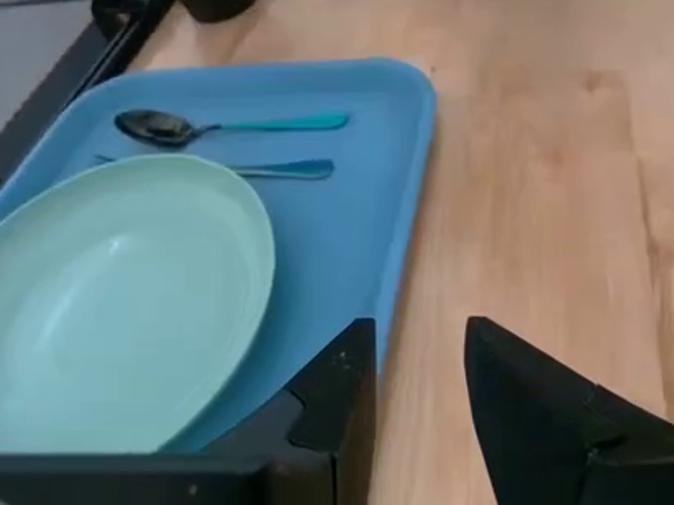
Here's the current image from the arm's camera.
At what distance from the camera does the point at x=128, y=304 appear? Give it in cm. Roughly 38.2 centimetres
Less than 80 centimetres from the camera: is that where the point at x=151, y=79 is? Yes
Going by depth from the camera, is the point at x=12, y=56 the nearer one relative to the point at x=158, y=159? No
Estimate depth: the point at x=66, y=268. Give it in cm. Roughly 41.8 centimetres
